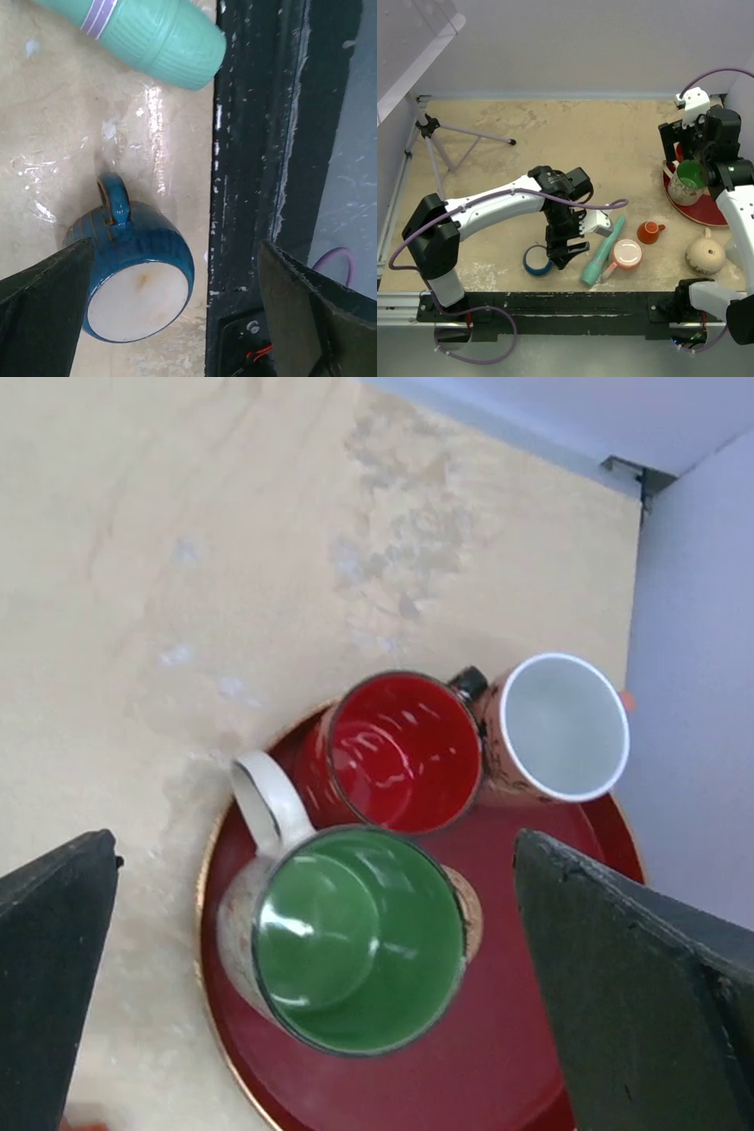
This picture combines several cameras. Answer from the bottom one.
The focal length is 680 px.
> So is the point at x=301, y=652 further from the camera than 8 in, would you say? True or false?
true
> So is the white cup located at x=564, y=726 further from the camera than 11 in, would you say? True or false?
true
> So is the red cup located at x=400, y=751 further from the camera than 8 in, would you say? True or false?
true
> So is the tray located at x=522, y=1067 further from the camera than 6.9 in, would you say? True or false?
true
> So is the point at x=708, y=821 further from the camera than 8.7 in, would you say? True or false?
true
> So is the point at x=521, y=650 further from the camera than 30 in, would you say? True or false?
false
